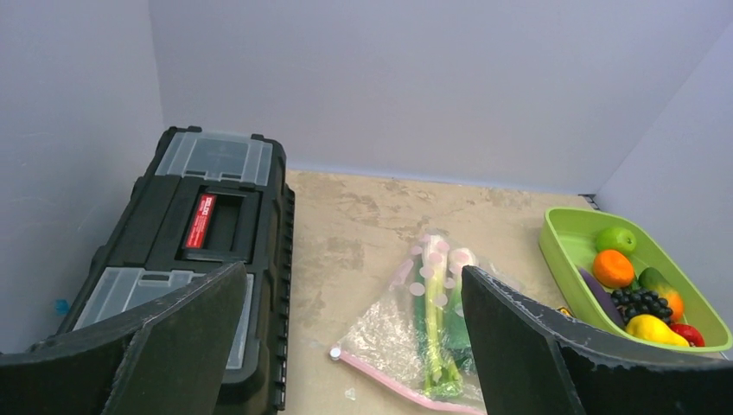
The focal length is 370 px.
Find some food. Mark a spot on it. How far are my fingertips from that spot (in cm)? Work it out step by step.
Where the fingertips would meet: at (352, 271), depth ≈ 14.8 cm
Food: at (612, 264), depth ≈ 79.8 cm
Forward = object depth − fingertip depth = 79.8 − 14.8 = 65.0 cm
Right of the fingertips ≈ 52.7 cm
Down from the fingertips ≈ 9.4 cm
Total distance = √(forward² + right² + down²) = √(65.0² + 52.7² + 9.4²) = 84.2 cm
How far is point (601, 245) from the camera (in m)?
0.882
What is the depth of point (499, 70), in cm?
82.0
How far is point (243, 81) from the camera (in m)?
0.758
